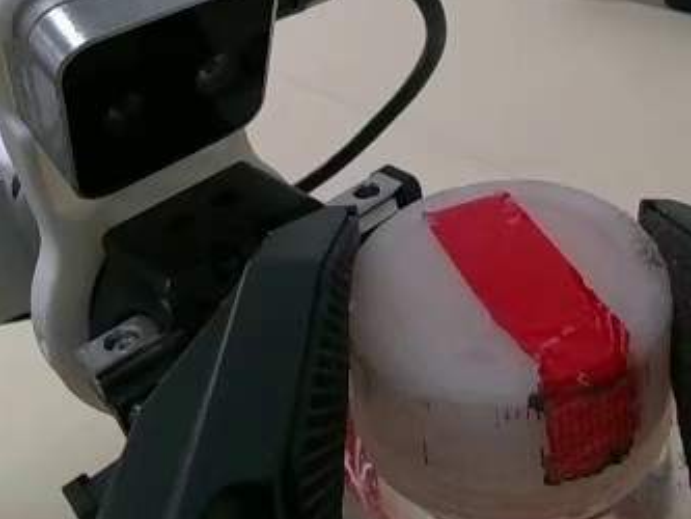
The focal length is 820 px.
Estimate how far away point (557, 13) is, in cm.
68.3
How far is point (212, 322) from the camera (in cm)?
7.5
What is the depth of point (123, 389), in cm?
15.0
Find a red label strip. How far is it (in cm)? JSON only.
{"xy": [532, 289], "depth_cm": 8.5}
